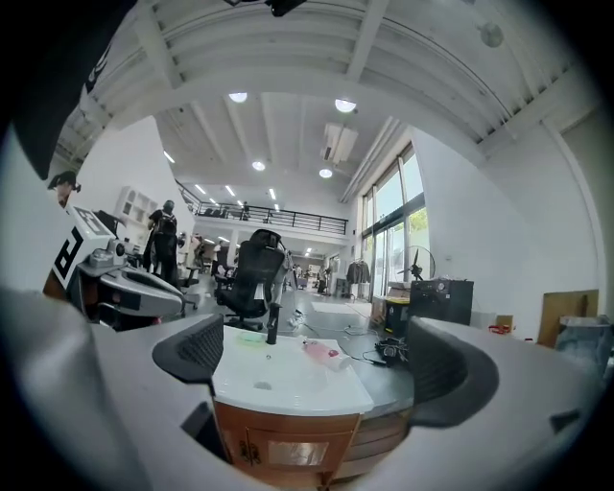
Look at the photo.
**Question:** Please report the distance between the lens and the bottle at 324,355. In metres, please. Tell me briefly.
**Answer:** Looks like 0.47 metres.

**Question:** Please report the distance between the lens and the spot at 338,374. In metres, please. Tell me briefly.
**Answer:** Looks like 0.41 metres.

**Question:** Please report the distance between the lens and the spot at 426,267. In metres, please. Tell me briefly.
**Answer:** Looks like 2.40 metres.

